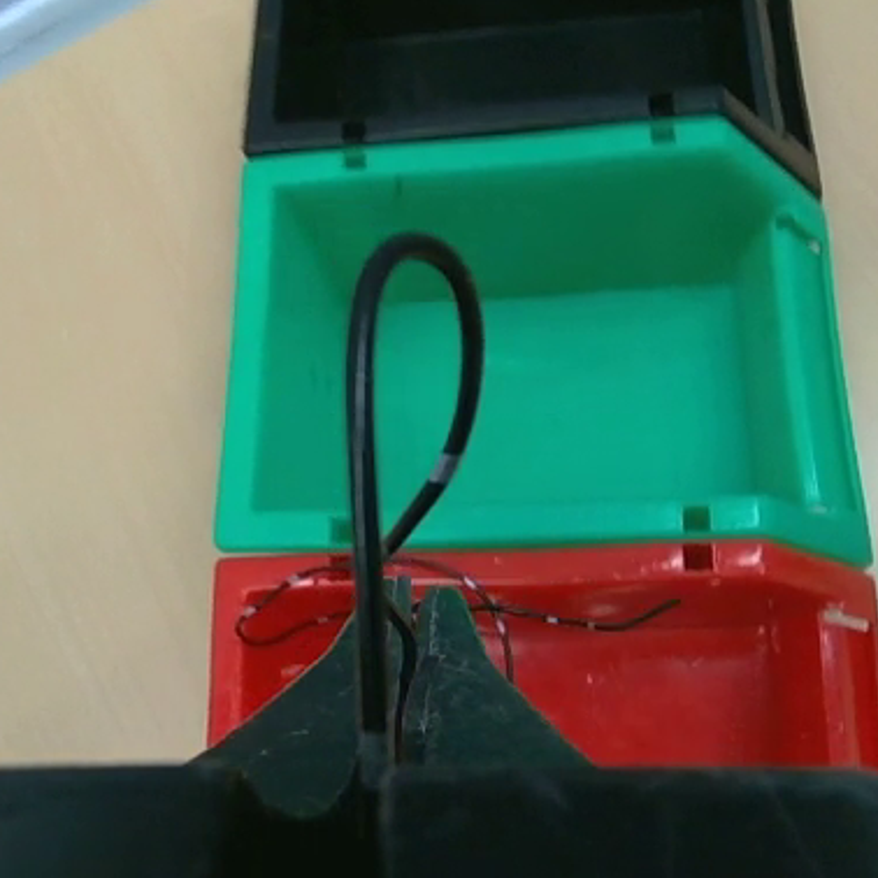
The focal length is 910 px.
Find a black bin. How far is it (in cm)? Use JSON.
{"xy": [393, 33], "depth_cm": 36.3}
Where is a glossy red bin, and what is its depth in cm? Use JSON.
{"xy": [760, 672], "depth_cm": 28.1}
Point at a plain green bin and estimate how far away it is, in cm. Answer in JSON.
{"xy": [663, 400], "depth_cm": 31.2}
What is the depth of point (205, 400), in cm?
33.5
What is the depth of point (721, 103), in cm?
25.4
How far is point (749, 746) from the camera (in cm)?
27.7
